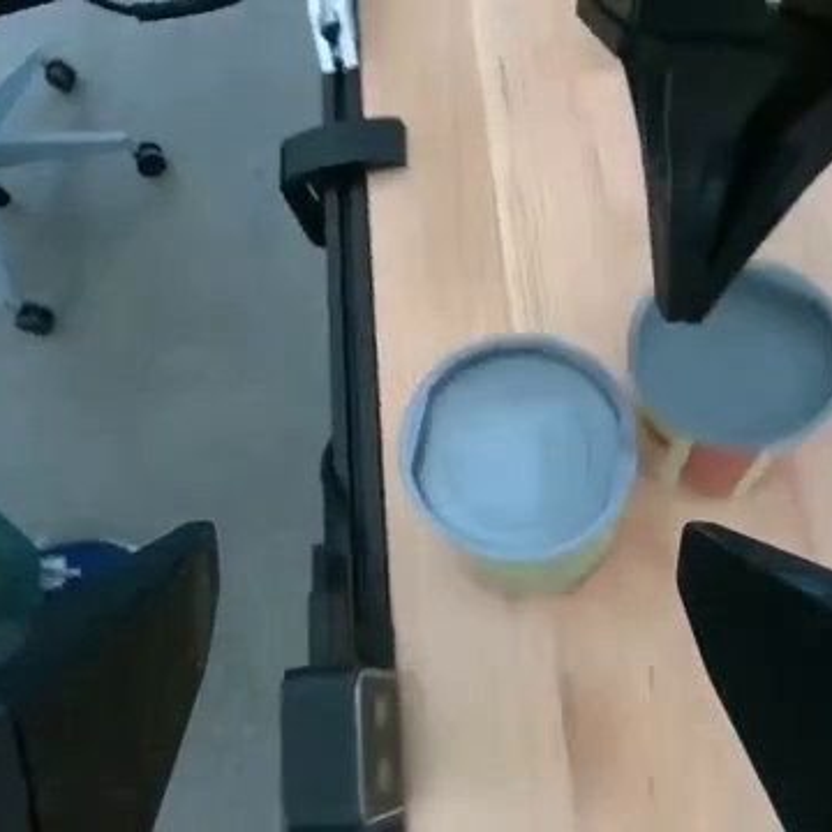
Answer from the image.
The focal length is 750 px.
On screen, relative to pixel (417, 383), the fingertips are lower.
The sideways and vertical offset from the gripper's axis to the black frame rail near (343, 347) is 3.0 centimeters left and 2.8 centimeters down.
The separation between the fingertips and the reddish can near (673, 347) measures 15.1 centimeters.
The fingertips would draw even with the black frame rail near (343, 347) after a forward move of 21.6 centimeters.
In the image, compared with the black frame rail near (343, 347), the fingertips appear lower.
